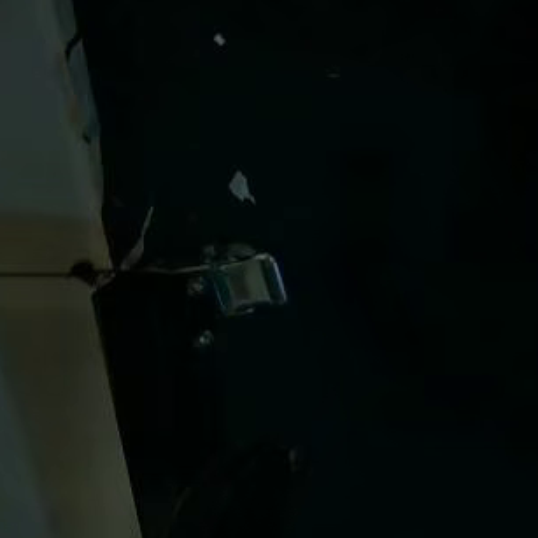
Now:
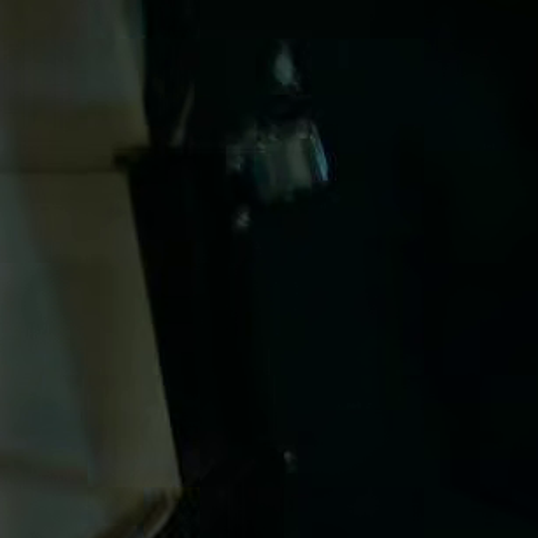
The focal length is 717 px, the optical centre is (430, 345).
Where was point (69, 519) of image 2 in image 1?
out of view
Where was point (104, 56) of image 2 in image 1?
[62, 175]
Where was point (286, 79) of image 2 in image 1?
[242, 194]
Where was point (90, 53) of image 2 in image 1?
[48, 172]
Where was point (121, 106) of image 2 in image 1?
[81, 219]
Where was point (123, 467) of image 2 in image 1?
out of view
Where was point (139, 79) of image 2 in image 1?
[99, 200]
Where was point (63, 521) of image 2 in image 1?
out of view
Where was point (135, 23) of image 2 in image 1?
[94, 149]
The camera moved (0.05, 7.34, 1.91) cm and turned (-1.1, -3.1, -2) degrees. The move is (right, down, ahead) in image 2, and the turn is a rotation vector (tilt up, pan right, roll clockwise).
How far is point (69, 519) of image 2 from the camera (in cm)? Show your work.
In image 1: out of view, so can't triangulate
Depth ≈ 83.1 cm
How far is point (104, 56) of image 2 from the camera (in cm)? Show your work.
In image 1: (62, 175)
Lens distortion: small
Without the rotation = (62, 175) rotated by (1.1, 3.1, 2) degrees = (114, 153)
Shift in y = 153 - 56 = 97 px
Pixels from centre = 153 - 345 = -192 px
Depth = (focal length · move down - pixels from centre · move ahead) / shift = (717 · 7.34 - (-192) · 1.91) / 97 = (5262.78 - (-366.72)) / 97 = 5629.5 / 97 = 58.0 cm
